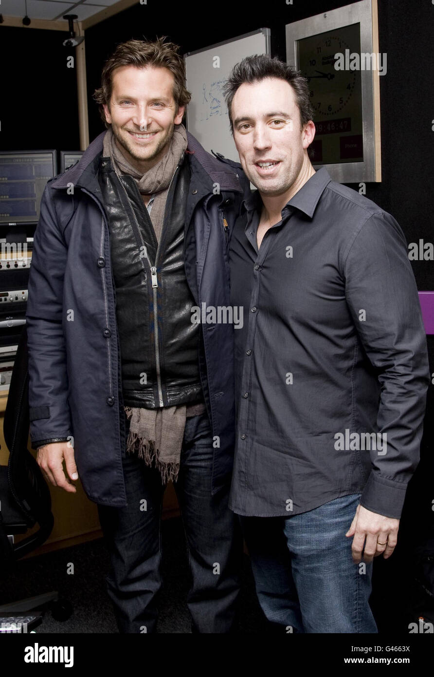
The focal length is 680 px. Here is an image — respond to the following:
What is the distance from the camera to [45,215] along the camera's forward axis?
1753mm

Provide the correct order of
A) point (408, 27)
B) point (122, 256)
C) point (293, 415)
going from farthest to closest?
point (408, 27)
point (122, 256)
point (293, 415)

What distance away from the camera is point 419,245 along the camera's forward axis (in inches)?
84.1

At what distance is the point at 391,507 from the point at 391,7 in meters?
1.58

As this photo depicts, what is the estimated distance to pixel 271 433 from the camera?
4.83 ft

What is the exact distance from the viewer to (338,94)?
2309mm

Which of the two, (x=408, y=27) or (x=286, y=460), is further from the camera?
(x=408, y=27)

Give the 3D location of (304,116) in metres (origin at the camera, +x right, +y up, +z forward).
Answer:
(0.19, 0.49, 1.50)

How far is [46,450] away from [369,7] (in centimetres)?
168

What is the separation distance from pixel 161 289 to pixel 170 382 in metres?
0.24

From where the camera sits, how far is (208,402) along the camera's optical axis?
169cm

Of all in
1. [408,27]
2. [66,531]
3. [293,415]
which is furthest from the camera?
[66,531]

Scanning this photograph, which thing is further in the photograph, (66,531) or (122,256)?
(66,531)

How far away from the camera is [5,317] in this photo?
263 centimetres

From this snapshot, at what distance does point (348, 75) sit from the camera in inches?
88.8

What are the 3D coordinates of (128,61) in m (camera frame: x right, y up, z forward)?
(-0.22, 0.69, 1.68)

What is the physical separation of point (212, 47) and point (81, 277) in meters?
1.78

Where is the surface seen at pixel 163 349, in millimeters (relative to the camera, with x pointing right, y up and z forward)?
(-135, -29, 1700)

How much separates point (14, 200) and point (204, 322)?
1.87 m

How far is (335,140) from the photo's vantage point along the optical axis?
92.6 inches

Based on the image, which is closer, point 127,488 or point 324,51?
point 127,488

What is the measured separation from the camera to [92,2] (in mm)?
3924

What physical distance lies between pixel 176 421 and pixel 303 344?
1.49 ft
